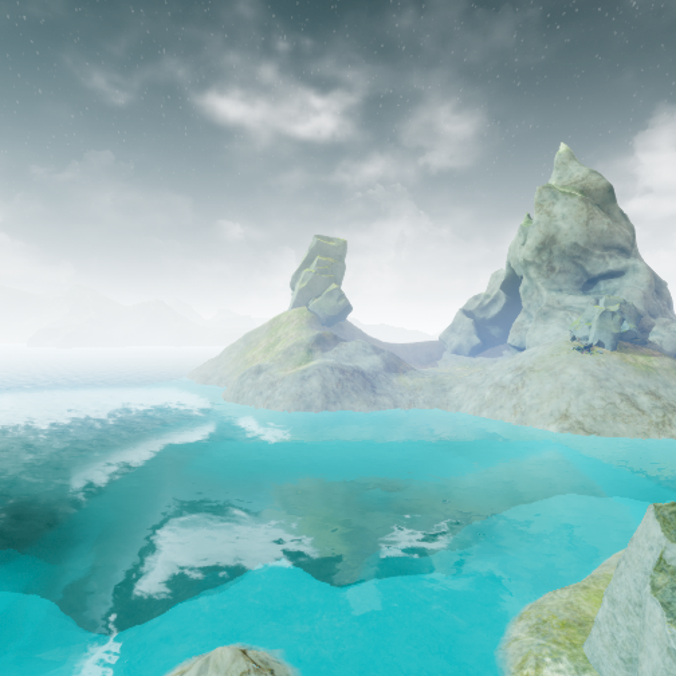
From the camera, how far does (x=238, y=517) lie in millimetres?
31379

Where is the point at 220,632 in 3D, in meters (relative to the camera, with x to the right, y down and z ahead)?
(-3.14, 7.86, 11.28)

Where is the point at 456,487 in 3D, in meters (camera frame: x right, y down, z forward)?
(8.73, 11.09, 31.81)

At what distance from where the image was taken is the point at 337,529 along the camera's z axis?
29.8 metres

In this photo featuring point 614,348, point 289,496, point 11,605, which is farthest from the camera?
point 614,348

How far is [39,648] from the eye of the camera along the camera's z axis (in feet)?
38.3

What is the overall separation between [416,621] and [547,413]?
29.4 metres

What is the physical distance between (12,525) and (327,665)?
29267 millimetres

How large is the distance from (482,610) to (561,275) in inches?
1964

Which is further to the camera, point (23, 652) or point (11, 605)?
point (11, 605)

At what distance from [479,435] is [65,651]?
114ft

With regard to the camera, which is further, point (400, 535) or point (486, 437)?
point (486, 437)

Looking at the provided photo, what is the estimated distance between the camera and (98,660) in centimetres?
1047

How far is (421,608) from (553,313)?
146 feet

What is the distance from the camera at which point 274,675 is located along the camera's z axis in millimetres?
9077

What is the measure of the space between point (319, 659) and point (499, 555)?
9175 millimetres

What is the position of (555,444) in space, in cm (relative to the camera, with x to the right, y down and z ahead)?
(1682, 830, 3355)

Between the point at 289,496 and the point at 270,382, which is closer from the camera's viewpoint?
the point at 289,496

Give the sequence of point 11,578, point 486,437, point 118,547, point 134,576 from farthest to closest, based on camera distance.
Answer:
point 486,437, point 118,547, point 134,576, point 11,578

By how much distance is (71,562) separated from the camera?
1130 inches

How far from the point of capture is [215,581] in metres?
20.3

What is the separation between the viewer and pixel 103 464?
4089 cm

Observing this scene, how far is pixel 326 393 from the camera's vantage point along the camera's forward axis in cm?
4442
